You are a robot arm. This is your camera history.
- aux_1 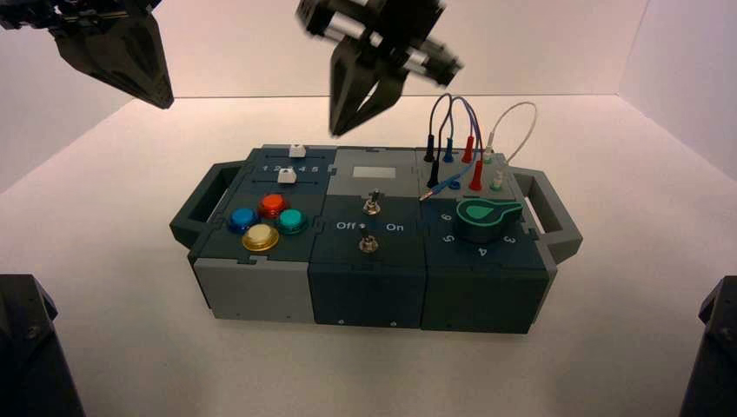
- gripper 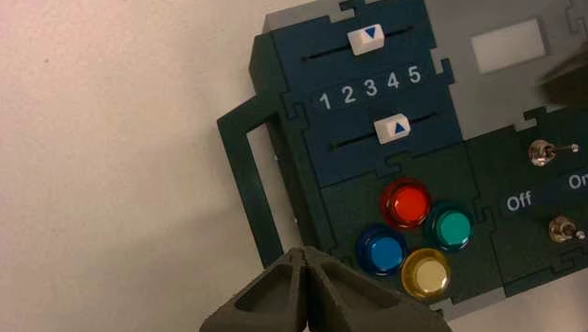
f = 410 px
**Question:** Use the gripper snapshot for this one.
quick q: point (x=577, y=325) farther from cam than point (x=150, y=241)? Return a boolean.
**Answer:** True

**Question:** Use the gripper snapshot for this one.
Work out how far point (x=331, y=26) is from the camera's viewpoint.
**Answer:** Depth: 10.1 inches.

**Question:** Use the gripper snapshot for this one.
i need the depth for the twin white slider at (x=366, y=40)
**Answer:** Close to 9.6 inches.

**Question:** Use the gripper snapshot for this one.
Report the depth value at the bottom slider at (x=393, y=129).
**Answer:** The depth is 9.7 inches.

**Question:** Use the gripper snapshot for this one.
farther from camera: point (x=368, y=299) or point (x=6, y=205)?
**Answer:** Point (x=6, y=205) is the farther one.

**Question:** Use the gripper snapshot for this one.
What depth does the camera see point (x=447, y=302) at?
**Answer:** Looks like 10.5 inches.

